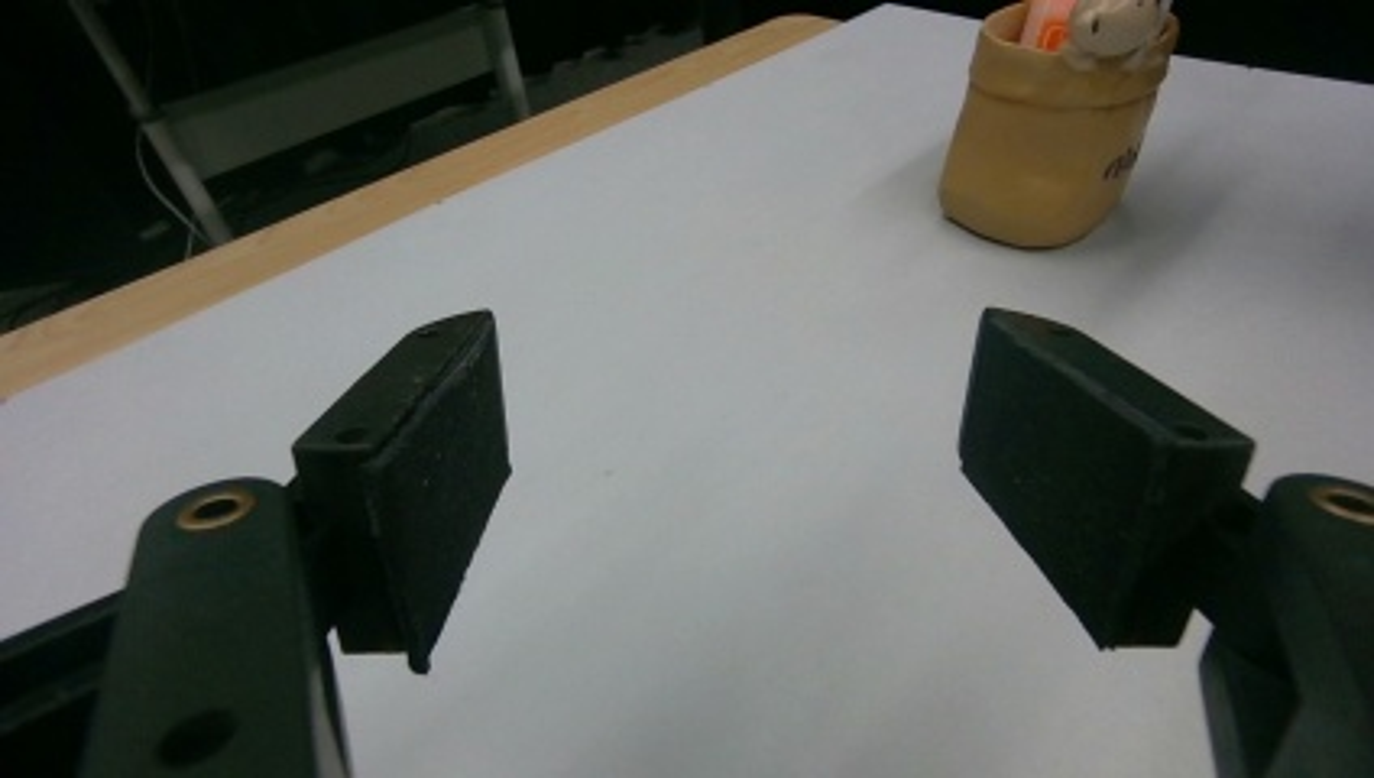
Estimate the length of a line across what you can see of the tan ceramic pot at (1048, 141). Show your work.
True size ≈ 6.8 cm
Edge pixels: (966, 97), (1138, 143)
Apparent size = √((1138 - 966)² + (143 - 97)²) = 178 px
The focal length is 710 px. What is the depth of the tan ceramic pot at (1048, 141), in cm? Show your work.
Depth = focal length × true size / apparent size = 710 × 6.8 / 178 = 27.1 cm
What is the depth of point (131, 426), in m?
0.265
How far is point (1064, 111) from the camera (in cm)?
26.0
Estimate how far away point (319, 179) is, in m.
1.901
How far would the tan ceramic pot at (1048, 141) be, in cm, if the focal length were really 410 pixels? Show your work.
Depth = focal length × true size / apparent size = 410 × 6.8 / 178 = 15.7 cm
